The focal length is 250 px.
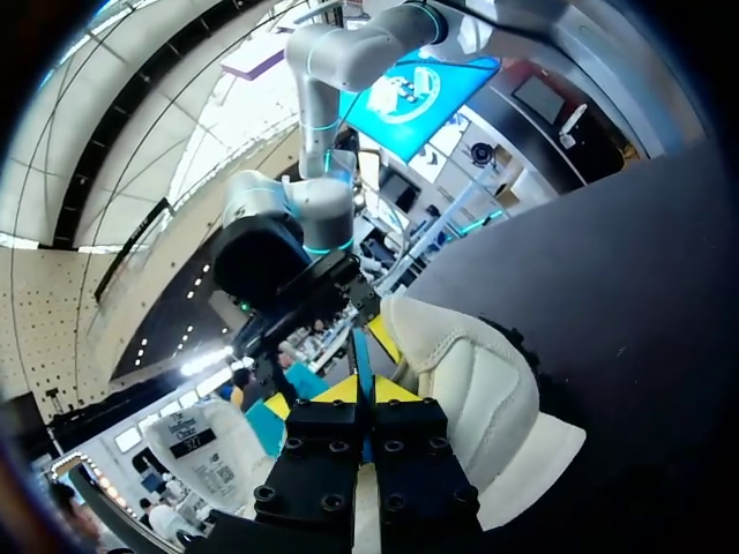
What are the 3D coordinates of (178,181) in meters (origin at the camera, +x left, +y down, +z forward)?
(4.711, -2.527, 4.356)

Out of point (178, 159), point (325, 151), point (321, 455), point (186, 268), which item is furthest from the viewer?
point (186, 268)

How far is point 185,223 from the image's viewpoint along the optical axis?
15.496 ft

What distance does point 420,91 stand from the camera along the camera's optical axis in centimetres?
110.6

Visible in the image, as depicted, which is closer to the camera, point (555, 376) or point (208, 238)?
point (555, 376)

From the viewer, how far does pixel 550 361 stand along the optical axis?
0.132 metres

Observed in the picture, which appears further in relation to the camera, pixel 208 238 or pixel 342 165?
pixel 208 238

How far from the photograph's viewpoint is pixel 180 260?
4762 millimetres

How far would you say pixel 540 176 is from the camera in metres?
1.349

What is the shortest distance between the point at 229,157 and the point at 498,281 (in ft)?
21.408

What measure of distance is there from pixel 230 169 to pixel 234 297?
6.375 metres

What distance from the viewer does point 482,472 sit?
0.065 m

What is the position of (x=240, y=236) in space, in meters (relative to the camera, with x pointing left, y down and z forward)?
(0.094, -0.035, 0.162)

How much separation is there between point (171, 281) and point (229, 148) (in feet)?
12.058

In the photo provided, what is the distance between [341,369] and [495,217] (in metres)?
3.836

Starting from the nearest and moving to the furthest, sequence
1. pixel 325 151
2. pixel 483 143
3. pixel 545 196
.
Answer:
pixel 325 151
pixel 545 196
pixel 483 143

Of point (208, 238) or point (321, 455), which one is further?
point (208, 238)

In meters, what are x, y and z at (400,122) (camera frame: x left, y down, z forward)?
(-0.192, -0.931, 1.194)

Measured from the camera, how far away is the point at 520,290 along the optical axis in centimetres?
24.0

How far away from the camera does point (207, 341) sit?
5.945 metres

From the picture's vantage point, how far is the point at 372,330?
16.7 cm

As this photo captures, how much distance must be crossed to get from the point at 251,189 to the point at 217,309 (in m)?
7.364

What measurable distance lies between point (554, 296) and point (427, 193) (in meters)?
5.039
